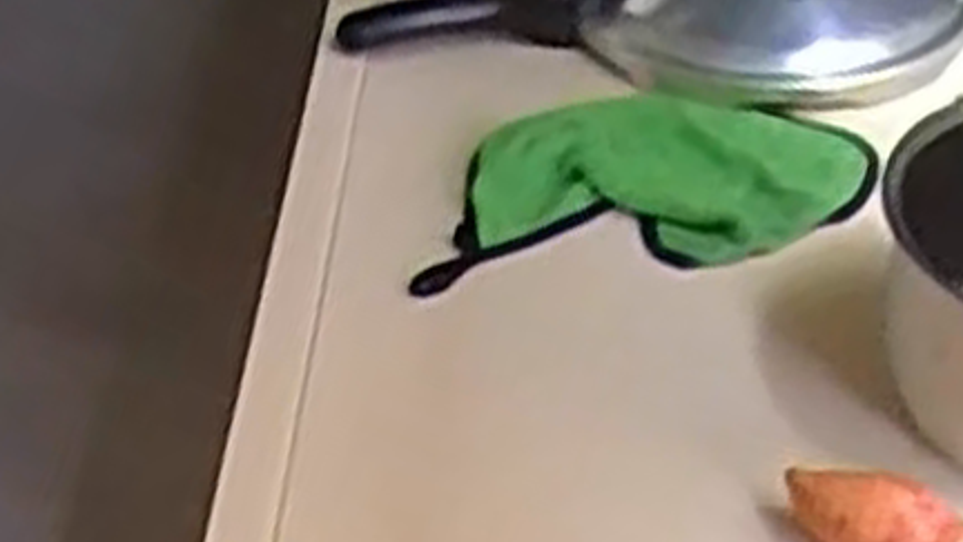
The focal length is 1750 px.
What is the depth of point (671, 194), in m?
0.942
